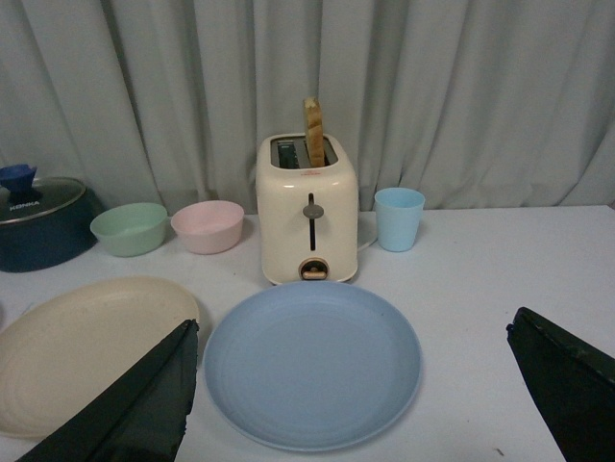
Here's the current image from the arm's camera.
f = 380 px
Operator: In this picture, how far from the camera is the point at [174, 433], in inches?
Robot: 3.3 inches.
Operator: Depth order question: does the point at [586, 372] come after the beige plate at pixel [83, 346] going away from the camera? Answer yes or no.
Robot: No.
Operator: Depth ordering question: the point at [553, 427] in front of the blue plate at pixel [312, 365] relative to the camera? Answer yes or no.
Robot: Yes.
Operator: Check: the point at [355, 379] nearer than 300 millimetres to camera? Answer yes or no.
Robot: No.
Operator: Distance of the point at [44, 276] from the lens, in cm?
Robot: 57.2 centimetres.
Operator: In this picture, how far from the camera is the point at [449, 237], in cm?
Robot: 64.1 centimetres.
